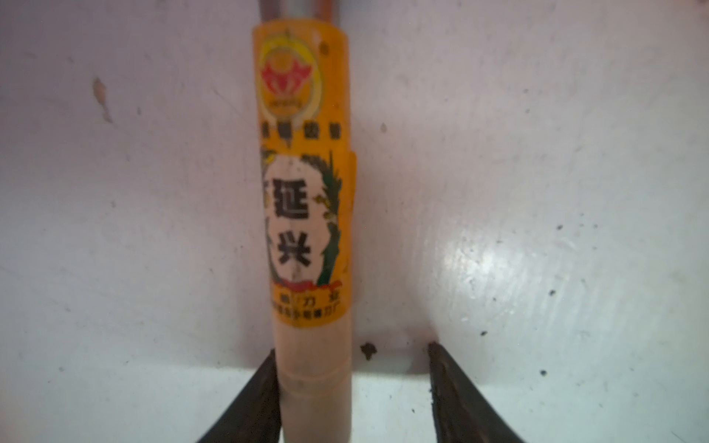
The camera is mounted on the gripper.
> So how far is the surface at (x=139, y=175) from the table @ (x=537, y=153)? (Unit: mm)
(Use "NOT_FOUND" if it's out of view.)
114
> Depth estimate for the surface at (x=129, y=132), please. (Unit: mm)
70
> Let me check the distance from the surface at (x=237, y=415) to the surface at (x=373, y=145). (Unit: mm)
74
